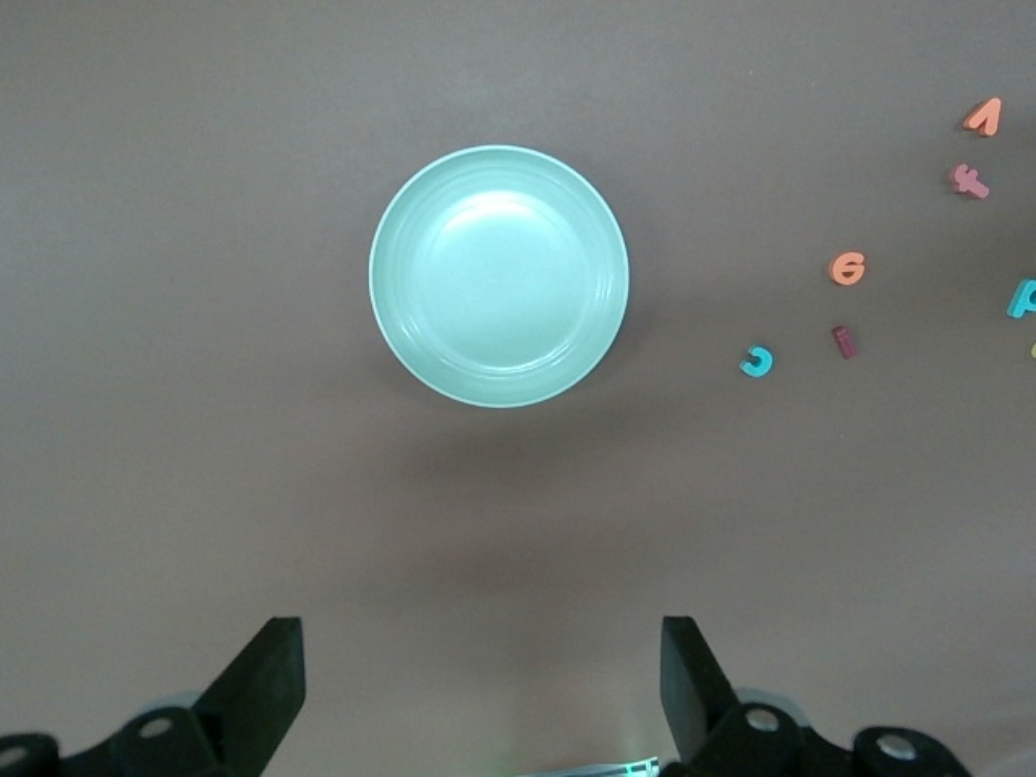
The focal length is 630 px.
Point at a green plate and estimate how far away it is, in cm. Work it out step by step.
Position in the image: (502, 266)
Endpoints: (498, 146), (498, 407)
Size in pixels = 407 - 146 = 261 px
True size ≈ 19.6 cm
Distance = focal length · true size / size in pixels = 630 · 19.6 / 261 = 47.3 cm
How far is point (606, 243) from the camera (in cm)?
47.5
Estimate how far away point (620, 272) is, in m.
0.48
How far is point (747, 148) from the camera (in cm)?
47.5
